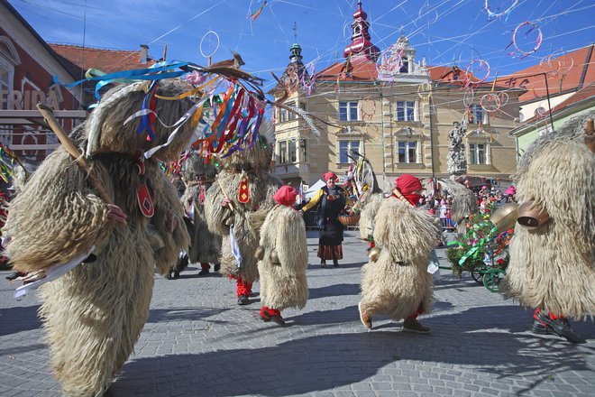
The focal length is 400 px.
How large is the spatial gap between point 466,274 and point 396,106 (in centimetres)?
1831

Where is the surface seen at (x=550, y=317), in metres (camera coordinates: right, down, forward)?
(2.45, 1.15, 3.88)

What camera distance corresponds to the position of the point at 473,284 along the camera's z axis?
6.82 m

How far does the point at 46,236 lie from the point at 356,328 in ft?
10.3

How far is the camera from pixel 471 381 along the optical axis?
2.99 metres

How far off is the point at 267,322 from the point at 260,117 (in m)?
2.47

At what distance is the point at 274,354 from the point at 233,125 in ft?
6.63

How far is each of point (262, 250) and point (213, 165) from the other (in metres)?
3.54

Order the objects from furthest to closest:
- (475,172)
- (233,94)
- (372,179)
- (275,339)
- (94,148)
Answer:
(475,172)
(372,179)
(275,339)
(233,94)
(94,148)

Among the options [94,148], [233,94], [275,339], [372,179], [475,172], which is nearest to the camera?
[94,148]

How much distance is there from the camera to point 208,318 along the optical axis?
4.80 metres

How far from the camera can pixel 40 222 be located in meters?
2.37

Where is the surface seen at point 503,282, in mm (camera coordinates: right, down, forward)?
(2164, 886, 4203)

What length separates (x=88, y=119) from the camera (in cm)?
278

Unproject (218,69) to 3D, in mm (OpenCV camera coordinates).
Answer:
(-542, -889, 2750)

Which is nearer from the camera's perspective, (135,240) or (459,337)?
(135,240)

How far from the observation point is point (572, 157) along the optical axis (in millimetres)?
3600

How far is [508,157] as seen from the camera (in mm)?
31469

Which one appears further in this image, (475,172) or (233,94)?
(475,172)

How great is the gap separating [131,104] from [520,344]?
3.99 m

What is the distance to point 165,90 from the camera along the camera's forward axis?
289 cm

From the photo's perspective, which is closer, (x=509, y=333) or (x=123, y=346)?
(x=123, y=346)

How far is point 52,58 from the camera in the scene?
13.7 meters
